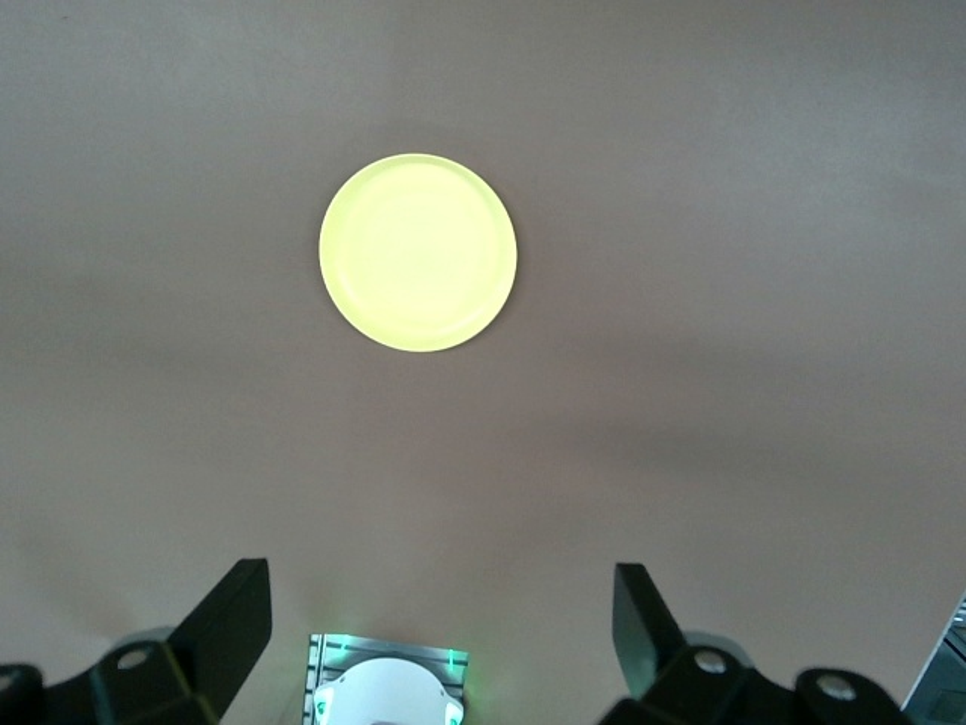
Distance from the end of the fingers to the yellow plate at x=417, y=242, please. Around 43.9 cm.
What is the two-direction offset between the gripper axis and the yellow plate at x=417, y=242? 5.2 cm left, 13.0 cm up.
